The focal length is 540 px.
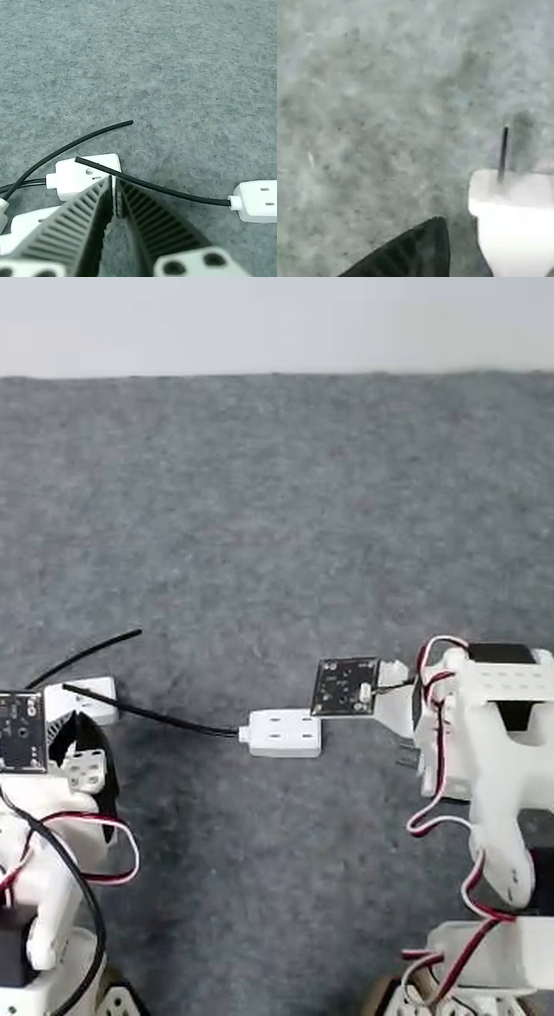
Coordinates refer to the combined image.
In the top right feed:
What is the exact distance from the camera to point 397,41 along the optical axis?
10.7cm

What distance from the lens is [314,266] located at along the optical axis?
13.4 centimetres

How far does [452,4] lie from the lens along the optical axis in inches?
4.03

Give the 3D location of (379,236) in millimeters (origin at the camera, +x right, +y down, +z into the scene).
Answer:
(-8, 23, 129)

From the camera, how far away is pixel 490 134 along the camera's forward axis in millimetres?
114

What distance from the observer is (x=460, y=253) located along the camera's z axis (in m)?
0.130

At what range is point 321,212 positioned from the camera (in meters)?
0.127

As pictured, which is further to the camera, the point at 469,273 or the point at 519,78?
the point at 469,273

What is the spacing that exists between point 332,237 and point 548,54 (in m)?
0.065

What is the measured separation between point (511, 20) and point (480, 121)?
0.073 ft

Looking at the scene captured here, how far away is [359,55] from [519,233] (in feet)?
0.163

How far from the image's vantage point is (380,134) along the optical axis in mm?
117

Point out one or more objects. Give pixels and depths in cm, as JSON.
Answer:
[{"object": "white two-prong plug", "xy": [528, 226], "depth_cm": 11.3}]

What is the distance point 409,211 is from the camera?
0.410 ft

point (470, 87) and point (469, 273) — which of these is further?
point (469, 273)

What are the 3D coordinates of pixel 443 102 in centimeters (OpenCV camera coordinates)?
(0.6, -0.7, 11.2)

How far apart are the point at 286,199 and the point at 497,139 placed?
0.050 meters
